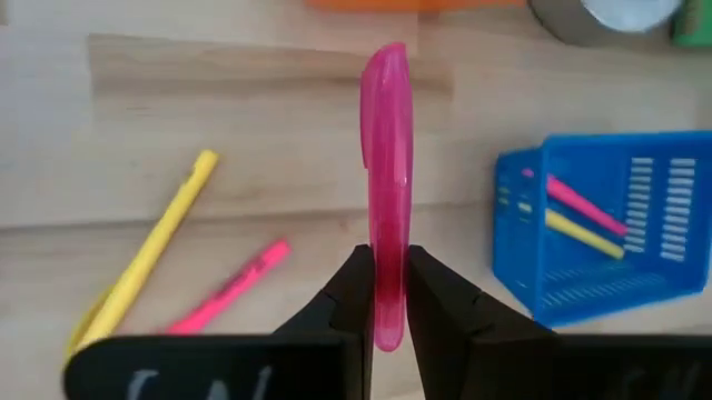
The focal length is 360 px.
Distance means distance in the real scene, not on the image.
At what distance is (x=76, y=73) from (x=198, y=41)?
58mm

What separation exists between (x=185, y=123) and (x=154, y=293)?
9.4 centimetres

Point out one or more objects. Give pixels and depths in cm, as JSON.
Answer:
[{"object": "pink marker", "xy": [387, 190], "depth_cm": 9.9}]

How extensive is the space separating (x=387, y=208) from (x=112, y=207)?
159mm

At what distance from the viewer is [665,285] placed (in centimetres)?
25.6

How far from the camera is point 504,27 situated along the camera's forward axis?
0.238 metres

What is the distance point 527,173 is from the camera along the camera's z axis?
210 millimetres

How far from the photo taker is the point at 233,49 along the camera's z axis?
0.190 metres

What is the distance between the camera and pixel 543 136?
262 mm

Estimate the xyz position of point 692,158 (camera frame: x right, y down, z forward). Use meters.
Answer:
(0.233, -0.032, 0.249)

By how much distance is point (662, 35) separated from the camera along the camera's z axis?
11.19 inches

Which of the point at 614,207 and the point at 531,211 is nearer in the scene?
the point at 531,211

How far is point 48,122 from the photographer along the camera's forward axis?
170 millimetres

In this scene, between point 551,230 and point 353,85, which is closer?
point 353,85

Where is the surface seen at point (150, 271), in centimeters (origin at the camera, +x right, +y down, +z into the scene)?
(-11.0, 3.6, 18.9)

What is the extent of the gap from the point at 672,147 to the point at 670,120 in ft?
0.213

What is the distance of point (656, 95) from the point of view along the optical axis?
293 mm
